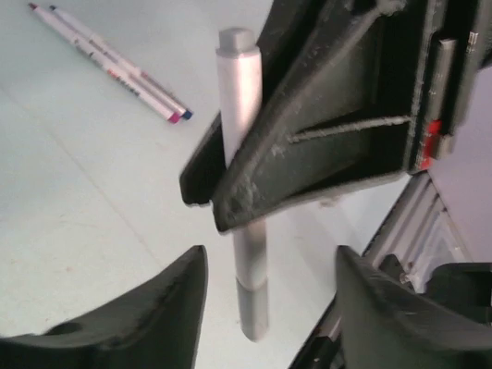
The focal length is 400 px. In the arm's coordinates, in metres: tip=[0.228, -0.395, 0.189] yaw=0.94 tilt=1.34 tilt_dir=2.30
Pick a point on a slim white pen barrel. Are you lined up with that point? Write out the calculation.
Slim white pen barrel: at (239, 67)
Going straight down, the gripper lands at: (265, 256)
Gap right in the picture ≈ -0.043 m
Gap up in the picture ≈ 0.040 m
Picture right, in the arm's axes = (cos(yaw), sin(yaw)) = (cos(0.94), sin(0.94)) = (0.590, 0.808)
Picture up, in the arm's axes = (-sin(yaw), cos(yaw)) = (-0.808, 0.590)
Move = gap right · picture right + gap up · picture up = -0.043 · (0.590, 0.808) + 0.040 · (-0.808, 0.590) = (-0.058, -0.011) m
Target = tip + move = (0.228, -0.395) + (-0.058, -0.011) = (0.170, -0.406) m
Distance to move = √((-0.058)² + (-0.011)²) = 0.059 m
Lined up (within 0.02 m)? 0.059 ≥ 0.02, so no
